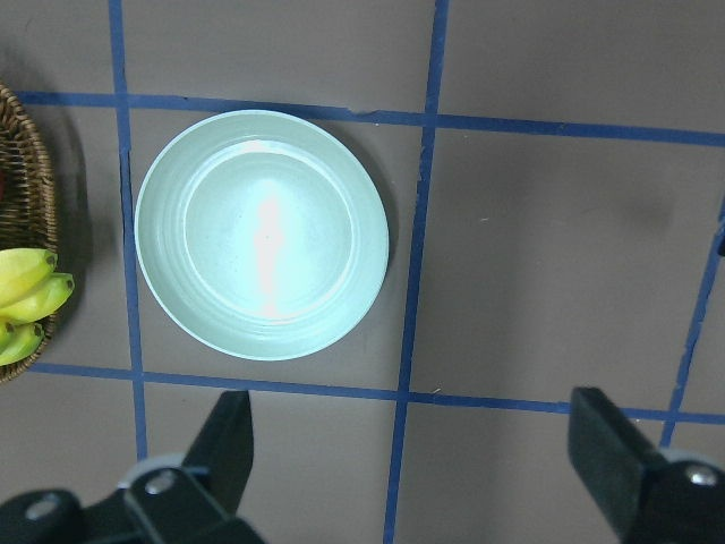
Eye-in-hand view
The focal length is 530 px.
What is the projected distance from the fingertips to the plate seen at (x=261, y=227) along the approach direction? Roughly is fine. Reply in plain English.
Ignoring sideways offset, the plate seen at (x=261, y=227) is ahead of the fingertips along the tool axis by 27 cm.
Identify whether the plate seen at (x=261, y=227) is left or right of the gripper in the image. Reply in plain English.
Relative to the gripper, the plate seen at (x=261, y=227) is on the left.
